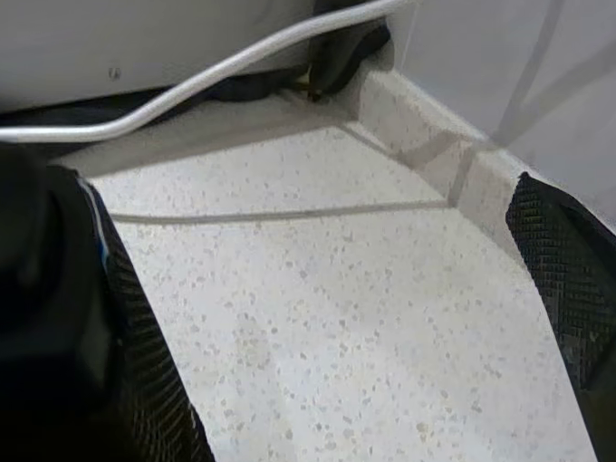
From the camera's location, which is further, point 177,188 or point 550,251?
point 177,188

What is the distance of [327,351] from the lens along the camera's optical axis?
0.282 metres

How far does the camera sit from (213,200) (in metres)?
0.347

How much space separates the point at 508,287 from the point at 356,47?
0.639ft

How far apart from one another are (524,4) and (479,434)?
222 millimetres

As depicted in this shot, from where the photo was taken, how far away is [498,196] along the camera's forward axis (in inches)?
13.85

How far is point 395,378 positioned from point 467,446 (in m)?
0.041

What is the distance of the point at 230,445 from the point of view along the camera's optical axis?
0.239 meters

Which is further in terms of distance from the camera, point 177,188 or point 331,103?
point 331,103

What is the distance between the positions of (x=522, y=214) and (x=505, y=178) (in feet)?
0.776

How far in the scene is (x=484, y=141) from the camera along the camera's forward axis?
364mm

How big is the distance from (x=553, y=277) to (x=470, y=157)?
26.6cm

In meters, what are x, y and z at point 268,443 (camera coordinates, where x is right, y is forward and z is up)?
(-0.016, 0.242, -0.087)

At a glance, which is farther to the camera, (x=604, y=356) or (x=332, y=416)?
(x=332, y=416)

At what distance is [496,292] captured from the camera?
331 millimetres

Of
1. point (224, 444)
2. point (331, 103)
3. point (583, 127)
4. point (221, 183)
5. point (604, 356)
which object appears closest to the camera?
point (604, 356)

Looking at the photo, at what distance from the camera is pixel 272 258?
32.2 centimetres

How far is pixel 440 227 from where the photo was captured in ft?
1.198

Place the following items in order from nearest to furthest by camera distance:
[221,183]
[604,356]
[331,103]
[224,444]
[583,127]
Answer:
[604,356]
[224,444]
[583,127]
[221,183]
[331,103]

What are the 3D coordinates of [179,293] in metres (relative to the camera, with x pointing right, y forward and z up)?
(-0.064, 0.291, -0.032)

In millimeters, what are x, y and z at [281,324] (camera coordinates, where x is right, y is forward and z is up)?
(-13, 290, -46)

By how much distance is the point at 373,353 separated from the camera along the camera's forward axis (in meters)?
0.286

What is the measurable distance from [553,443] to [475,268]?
0.105m
